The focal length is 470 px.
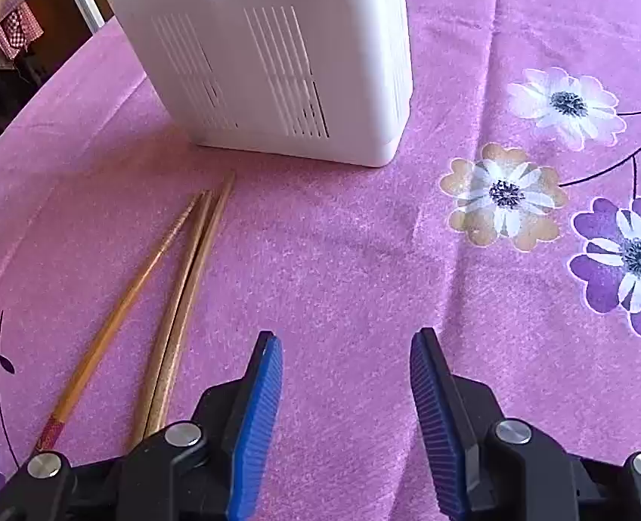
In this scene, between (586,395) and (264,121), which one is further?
(264,121)

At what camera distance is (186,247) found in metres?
0.234

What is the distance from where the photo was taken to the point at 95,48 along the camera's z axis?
0.410 metres

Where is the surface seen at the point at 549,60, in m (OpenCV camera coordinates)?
(0.149, -0.129, 0.258)

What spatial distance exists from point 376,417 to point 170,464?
0.113 meters

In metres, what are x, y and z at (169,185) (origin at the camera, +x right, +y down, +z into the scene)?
(-0.089, -0.043, 0.262)

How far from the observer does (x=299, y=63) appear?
18.8 cm

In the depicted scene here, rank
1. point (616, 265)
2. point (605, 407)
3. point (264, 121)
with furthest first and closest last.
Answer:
point (264, 121) > point (616, 265) > point (605, 407)

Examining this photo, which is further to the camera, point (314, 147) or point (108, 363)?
point (314, 147)

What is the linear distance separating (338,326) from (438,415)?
10.8 centimetres

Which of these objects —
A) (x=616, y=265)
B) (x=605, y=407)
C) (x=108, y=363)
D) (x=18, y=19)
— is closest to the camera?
(x=605, y=407)

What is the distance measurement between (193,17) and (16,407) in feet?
0.709

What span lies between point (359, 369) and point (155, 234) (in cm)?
13.5

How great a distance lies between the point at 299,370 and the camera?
186mm

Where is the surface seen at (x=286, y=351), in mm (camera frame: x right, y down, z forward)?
(-14, 38, 192)

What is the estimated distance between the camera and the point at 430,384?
9.8cm

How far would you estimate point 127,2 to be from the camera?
18.4 centimetres

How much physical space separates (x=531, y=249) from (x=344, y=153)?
0.103 meters

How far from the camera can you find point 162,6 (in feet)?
0.589

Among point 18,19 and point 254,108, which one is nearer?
point 254,108

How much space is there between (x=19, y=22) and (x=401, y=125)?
1.396 meters

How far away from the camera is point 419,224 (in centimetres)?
21.0

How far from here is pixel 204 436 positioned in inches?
3.07
